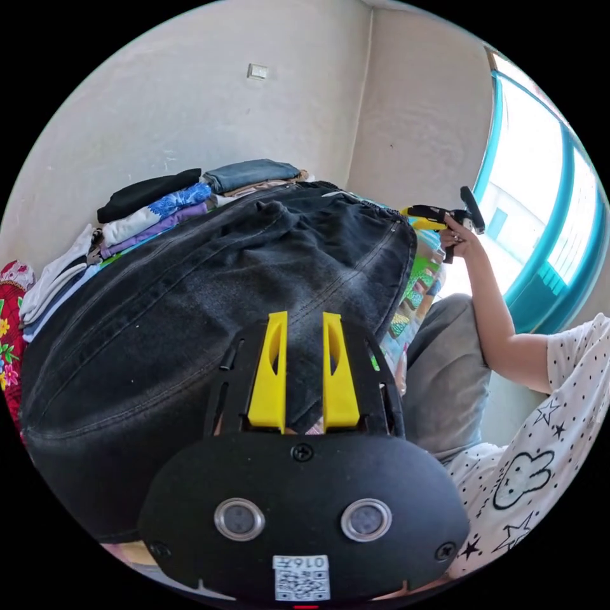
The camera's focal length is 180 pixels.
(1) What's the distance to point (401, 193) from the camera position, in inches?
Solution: Roughly 55.4 inches.
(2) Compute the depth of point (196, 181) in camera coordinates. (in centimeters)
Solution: I'd say 52.6 centimeters.
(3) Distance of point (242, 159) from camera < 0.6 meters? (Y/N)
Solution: N
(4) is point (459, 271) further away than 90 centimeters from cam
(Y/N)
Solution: Y
